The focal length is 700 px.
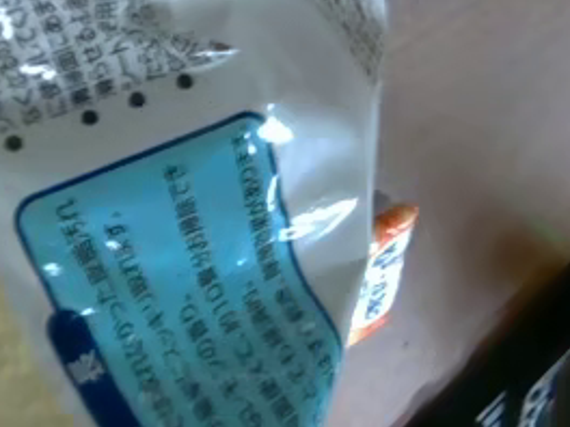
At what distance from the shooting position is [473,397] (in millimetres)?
414

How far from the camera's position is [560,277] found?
0.43m

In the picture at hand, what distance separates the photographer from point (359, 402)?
0.33m

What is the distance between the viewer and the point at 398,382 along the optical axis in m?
0.35

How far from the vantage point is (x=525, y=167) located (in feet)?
1.04

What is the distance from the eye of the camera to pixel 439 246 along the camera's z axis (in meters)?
0.30

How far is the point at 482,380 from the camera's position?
1.373 ft

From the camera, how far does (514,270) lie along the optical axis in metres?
0.38

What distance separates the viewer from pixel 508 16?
0.24m
